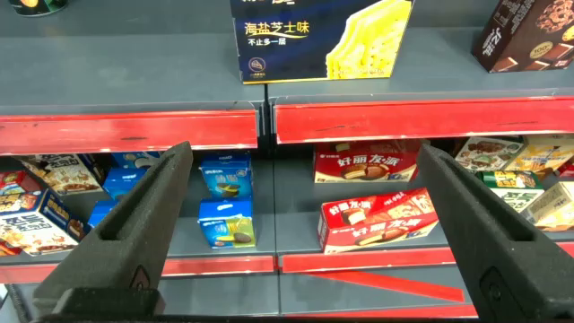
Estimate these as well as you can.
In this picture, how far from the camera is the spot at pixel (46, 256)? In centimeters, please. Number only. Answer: 54.7
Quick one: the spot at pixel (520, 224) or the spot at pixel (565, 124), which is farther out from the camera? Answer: spot at pixel (565, 124)
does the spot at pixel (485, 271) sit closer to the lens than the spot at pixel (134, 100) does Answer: yes
